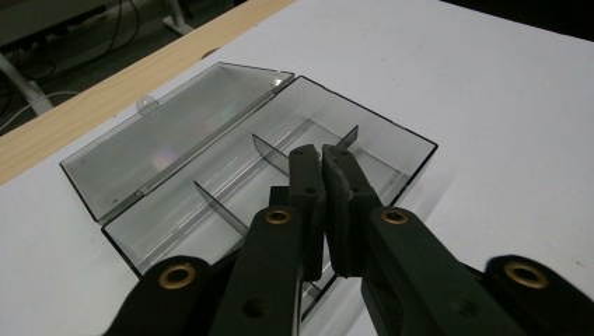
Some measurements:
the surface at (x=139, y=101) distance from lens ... 30 centimeters
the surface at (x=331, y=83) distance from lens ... 31 centimeters
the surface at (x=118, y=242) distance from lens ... 18 centimeters
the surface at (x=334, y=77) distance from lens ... 32 centimeters
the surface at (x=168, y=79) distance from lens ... 36 centimeters
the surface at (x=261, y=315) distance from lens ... 5 centimeters
